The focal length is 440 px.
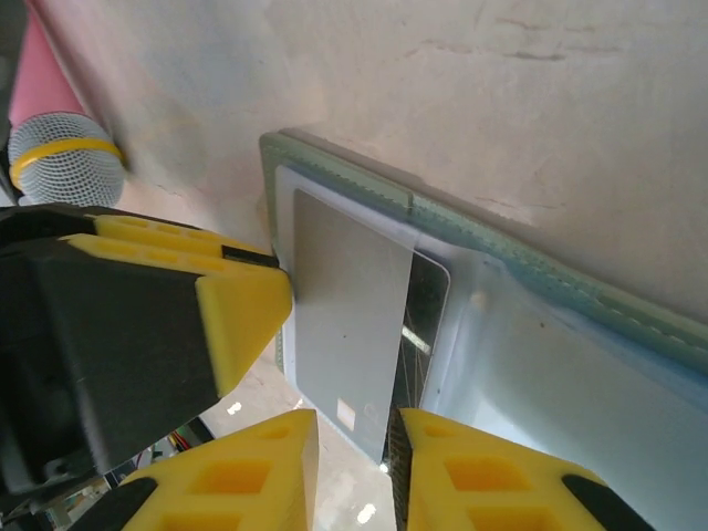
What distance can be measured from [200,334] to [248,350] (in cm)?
1.6

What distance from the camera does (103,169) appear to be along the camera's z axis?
224 mm

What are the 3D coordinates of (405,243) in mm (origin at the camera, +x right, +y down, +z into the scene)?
(13, -5, 98)

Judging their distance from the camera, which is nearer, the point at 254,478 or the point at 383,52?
the point at 254,478

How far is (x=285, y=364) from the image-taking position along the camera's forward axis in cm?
17.0

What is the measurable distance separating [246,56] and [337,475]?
7.04 inches

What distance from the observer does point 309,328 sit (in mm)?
145

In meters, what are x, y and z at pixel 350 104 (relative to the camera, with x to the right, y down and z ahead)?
(0.000, -0.039, 0.105)

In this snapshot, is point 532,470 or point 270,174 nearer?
point 532,470

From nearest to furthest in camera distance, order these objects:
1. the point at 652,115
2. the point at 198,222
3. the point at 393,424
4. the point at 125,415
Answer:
the point at 652,115 → the point at 393,424 → the point at 125,415 → the point at 198,222

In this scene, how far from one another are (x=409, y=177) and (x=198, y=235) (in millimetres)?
88

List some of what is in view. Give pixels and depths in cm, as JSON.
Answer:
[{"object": "dark glossy plastic credit card", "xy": [349, 332], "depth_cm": 12.9}]

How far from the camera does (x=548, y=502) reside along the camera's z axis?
0.184ft

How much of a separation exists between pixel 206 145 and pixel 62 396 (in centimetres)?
10.0

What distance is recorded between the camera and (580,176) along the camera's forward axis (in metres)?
0.07

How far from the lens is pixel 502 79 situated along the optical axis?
0.08 meters

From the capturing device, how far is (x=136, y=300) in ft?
0.34

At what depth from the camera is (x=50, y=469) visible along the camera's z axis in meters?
0.11
